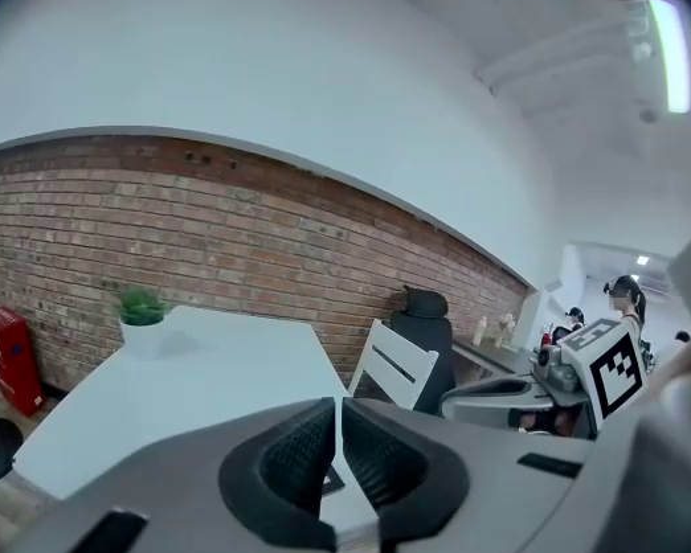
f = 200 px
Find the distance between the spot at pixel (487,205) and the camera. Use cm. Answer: 119.0 cm
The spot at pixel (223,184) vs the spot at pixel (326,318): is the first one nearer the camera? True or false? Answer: True
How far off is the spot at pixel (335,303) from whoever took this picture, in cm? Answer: 99.2 cm
